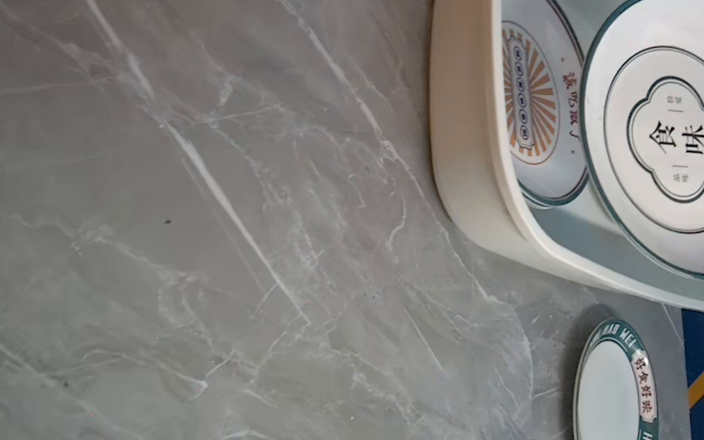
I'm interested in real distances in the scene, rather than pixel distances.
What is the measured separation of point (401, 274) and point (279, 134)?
4.92 inches

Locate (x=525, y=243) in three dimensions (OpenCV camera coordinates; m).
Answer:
(0.123, 0.015, 0.351)

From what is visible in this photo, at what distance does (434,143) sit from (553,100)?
0.581ft

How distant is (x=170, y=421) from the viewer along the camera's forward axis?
27.0 centimetres

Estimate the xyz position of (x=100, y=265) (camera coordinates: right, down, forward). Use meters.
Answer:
(-0.117, 0.020, 0.263)

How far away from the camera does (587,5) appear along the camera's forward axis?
0.54 metres

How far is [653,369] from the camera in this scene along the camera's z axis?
0.60 metres

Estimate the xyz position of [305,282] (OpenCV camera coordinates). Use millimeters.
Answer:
(-27, 36, 327)

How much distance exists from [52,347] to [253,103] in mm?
161

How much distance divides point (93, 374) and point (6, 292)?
4.9 centimetres

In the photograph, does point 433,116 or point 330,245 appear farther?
point 433,116

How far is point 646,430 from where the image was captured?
1.792 feet

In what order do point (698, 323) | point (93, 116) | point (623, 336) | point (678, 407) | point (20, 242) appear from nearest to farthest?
1. point (20, 242)
2. point (93, 116)
3. point (623, 336)
4. point (678, 407)
5. point (698, 323)

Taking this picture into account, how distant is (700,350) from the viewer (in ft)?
2.35

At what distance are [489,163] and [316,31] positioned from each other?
144 millimetres

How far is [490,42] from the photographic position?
1.087ft

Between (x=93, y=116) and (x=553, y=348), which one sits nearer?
(x=93, y=116)

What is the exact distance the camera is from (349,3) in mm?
382

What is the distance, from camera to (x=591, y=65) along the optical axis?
1.138ft

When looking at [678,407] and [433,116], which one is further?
[678,407]

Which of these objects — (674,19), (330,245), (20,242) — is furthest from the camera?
(674,19)

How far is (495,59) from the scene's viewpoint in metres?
0.33

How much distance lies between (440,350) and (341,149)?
15.9 centimetres
